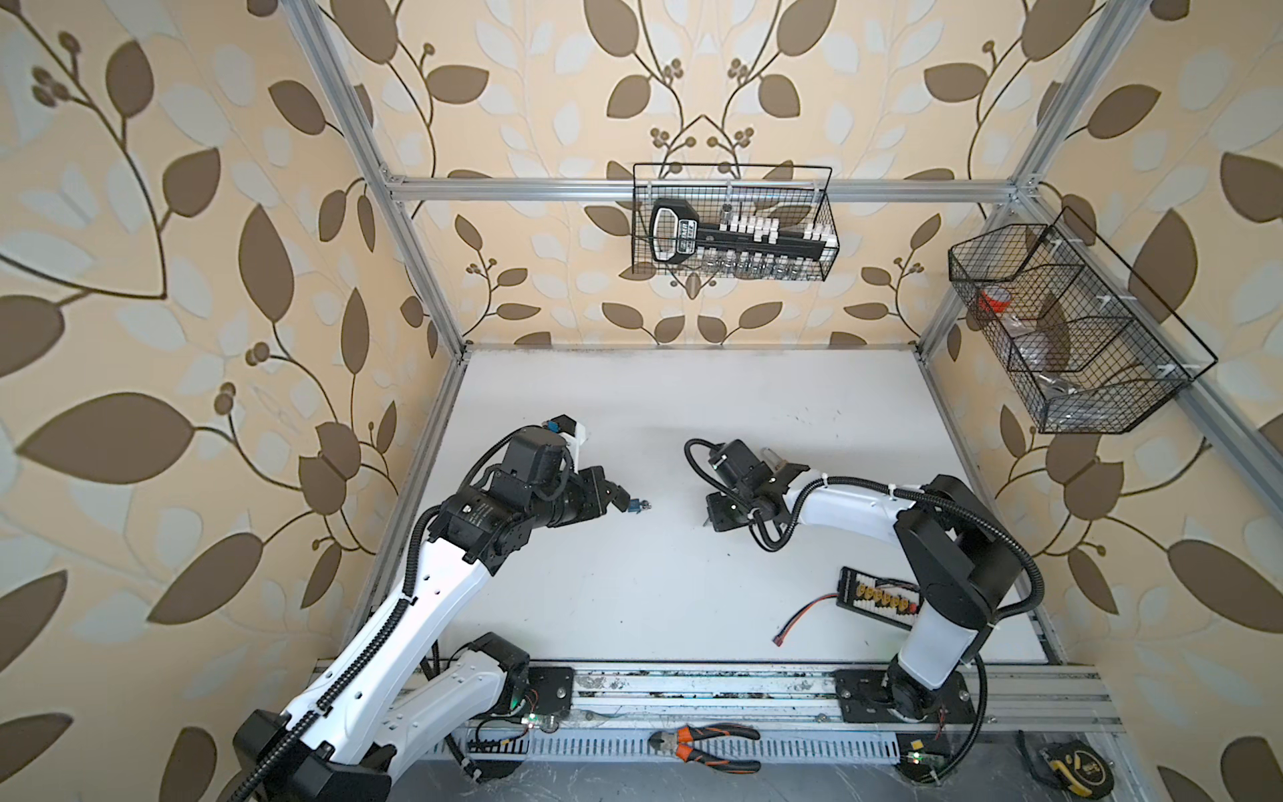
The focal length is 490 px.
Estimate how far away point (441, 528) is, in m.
0.496
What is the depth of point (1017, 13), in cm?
74.0
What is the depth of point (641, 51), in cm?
78.1
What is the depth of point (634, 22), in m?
0.752
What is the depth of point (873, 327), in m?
1.205
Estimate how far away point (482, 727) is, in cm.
72.4
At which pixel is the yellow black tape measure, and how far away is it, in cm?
(1082, 768), 66.5 cm
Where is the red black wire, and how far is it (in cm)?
(794, 619), 82.3 cm
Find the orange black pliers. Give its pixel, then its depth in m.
(678, 742), 0.703 m
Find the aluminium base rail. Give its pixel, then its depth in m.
(788, 714), 0.741 m
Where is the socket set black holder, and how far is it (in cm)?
(750, 239), 84.0 cm
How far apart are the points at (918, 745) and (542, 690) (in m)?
0.563
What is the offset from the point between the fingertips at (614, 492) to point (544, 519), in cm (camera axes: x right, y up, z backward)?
-6.9, -0.3, 15.3
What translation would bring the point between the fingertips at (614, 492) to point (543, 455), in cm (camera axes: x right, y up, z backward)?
-6.3, 7.8, 18.7
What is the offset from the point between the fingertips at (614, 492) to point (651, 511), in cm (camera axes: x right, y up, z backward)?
5.3, -7.7, -20.7
